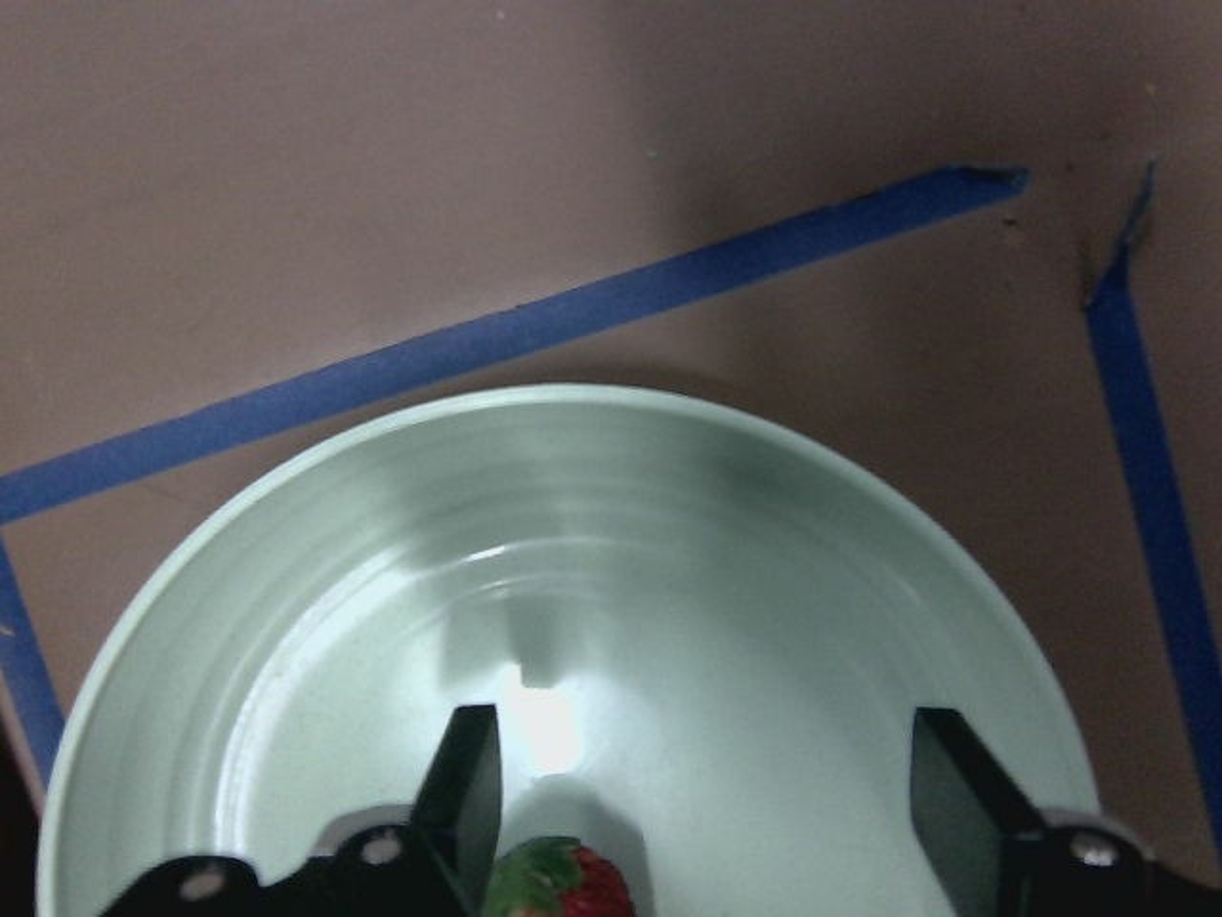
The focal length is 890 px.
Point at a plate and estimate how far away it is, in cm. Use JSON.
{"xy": [707, 619], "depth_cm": 18.3}
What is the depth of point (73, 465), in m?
0.188
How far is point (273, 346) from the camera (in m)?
0.186
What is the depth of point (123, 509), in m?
0.189
